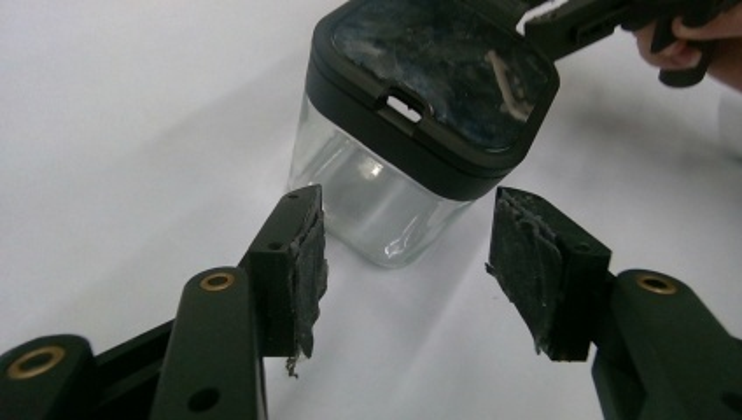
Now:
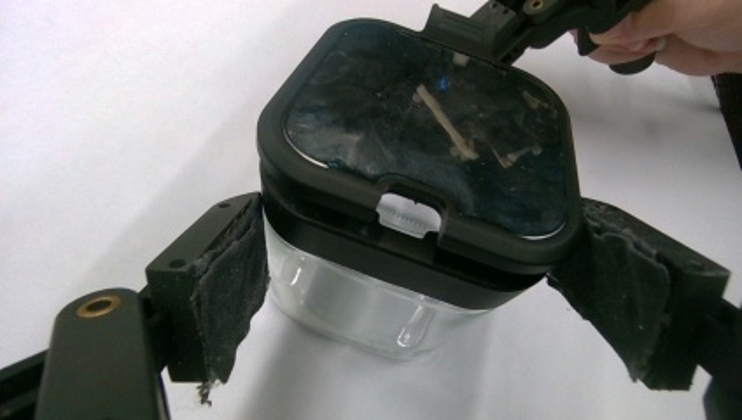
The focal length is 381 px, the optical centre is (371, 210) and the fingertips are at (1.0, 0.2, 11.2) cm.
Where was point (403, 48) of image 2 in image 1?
[442, 2]
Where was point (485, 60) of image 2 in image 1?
[507, 28]
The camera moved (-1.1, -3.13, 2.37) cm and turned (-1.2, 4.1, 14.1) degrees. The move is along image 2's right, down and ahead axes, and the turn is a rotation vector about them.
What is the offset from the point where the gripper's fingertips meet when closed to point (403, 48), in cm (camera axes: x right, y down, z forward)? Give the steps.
Match in image 1: (442, 2)
Lens distortion: small
With the camera's turn undone = (442, 2) rotated by (1.2, -4.1, -14.1) degrees = (361, -15)
Disparity in y = -15 - 48 = -63 px
Pixels from centre = -15 - 210 = -225 px
Depth = (focal length × move down - pixels from centre × move ahead) / disparity = (381 × (-3.13) - (-225) × 2.37) / (-63) = (-1192.53 - (-533.25)) / (-63) = -659.28 / (-63) = 10.5 cm
Right of the camera = (x - centre x) × depth / focal length = (403 - 371) × 10.5 / 381 = 0.9 cm
Down from the camera = (y - centre y) × depth / focal length = (48 - 210) × 10.5 / 381 = -4.5 cm
From the fingertips = (right, down, depth) - fingertips = (0.9, -4.5, 10.5) - (1.0, 0.2, 11.2) = (-0.1, -4.7, -0.7) cm
Between the fingers? no
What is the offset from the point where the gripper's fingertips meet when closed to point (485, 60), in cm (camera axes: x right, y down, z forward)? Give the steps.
Match in image 1: (507, 28)
Lens distortion: small
With the camera's turn undone = (507, 28) rotated by (1.2, -4.1, -14.1) degrees = (430, -3)
Disparity in y = -3 - 60 = -63 px
Pixels from centre = -3 - 210 = -213 px
Depth = (focal length × move down - pixels from centre × move ahead) / disparity = (381 × (-3.13) - (-213) × 2.37) / (-63) = (-1192.53 - (-504.81)) / (-63) = -687.72 / (-63) = 10.9 cm
Right of the camera = (x - centre x) × depth / focal length = (485 - 371) × 10.9 / 381 = 3.3 cm
Down from the camera = (y - centre y) × depth / focal length = (60 - 210) × 10.9 / 381 = -4.3 cm
From the fingertips = (right, down, depth) - fingertips = (3.3, -4.3, 10.9) - (1.0, 0.2, 11.2) = (2.3, -4.5, -0.3) cm
Between the fingers? no
